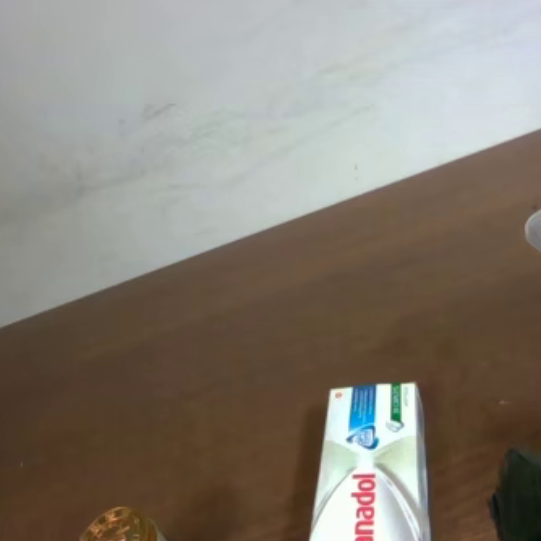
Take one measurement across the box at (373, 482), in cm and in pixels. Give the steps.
Physical size: about 5.2 cm
Edge pixels: (318, 482), (425, 482)
Size in pixels = 425 - 318 = 107 px
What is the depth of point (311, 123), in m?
0.58
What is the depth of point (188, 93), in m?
0.56
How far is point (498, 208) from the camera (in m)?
0.49
